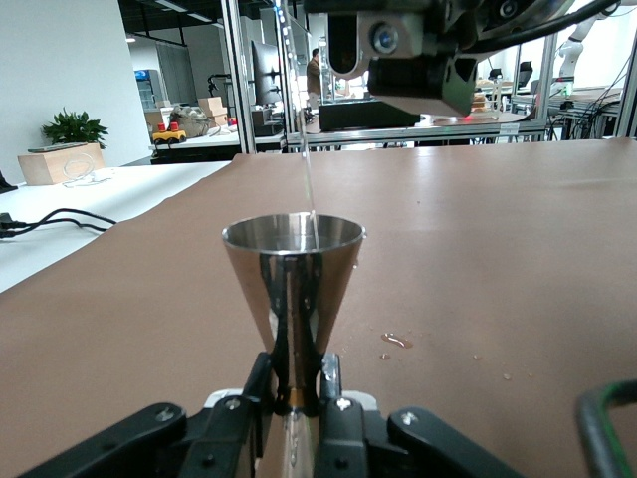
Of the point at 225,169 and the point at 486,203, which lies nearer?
the point at 486,203

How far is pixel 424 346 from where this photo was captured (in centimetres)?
31.5

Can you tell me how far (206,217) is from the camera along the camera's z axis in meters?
0.700

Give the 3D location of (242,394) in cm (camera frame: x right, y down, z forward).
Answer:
(-2.7, 5.2, 13.2)

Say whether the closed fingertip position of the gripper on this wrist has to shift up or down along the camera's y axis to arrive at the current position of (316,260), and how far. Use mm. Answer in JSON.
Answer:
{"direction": "up", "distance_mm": 57}

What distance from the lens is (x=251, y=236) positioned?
5.45 inches

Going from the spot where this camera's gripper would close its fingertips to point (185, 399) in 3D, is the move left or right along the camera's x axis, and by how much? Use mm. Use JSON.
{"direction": "left", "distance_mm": 88}

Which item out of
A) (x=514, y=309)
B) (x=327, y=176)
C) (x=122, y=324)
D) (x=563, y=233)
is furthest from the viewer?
(x=327, y=176)

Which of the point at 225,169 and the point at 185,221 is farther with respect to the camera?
the point at 225,169

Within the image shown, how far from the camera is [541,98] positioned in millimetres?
1685

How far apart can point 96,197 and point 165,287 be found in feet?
2.115

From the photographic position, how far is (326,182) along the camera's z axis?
88.3 centimetres

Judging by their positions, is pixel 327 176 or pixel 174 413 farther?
pixel 327 176

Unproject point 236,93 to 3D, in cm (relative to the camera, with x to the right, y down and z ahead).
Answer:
(-27.1, -47.7, 122.2)

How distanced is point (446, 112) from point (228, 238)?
14.9 centimetres

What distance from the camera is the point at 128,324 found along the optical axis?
0.380 m

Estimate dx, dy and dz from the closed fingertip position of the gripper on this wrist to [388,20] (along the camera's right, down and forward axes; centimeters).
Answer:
(4.0, -16.1, 0.6)

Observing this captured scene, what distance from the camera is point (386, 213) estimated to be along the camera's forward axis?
643mm

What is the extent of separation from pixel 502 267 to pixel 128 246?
52.3 centimetres

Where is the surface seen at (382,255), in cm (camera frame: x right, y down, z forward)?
(7.7, 1.6, 48.9)

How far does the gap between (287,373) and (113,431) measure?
0.054 m

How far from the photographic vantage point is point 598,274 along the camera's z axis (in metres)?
0.403

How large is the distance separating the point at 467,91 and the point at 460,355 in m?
0.197

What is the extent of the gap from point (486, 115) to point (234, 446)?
85.10 inches

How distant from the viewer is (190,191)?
898 mm

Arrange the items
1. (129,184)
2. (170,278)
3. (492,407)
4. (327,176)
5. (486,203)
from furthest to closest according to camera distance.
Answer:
(129,184) > (327,176) > (486,203) > (170,278) > (492,407)

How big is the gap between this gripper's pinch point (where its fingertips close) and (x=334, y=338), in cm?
17.4
